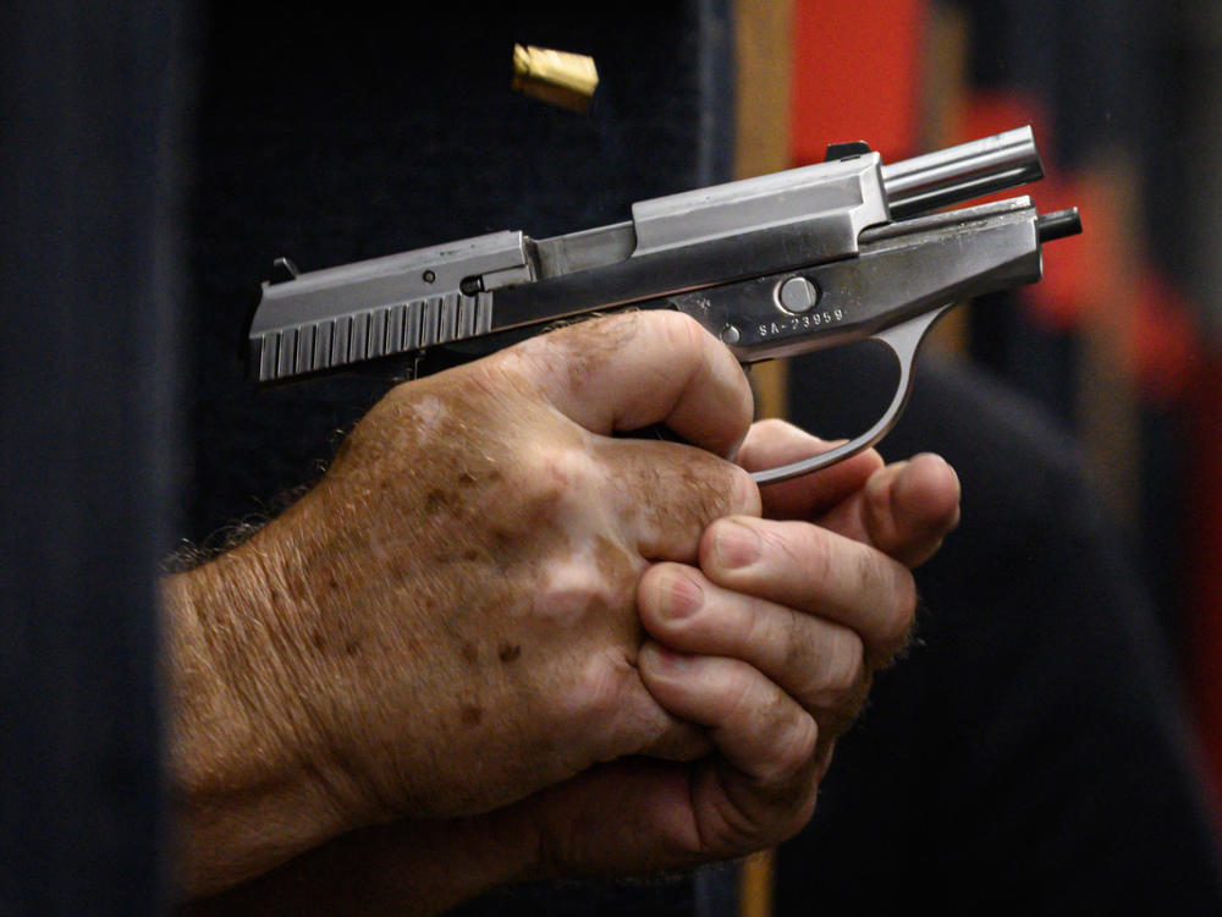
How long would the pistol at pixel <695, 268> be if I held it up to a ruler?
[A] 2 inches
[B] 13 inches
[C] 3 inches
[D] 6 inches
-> D
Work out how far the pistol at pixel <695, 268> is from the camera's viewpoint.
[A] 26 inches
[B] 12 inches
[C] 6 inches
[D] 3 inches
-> B
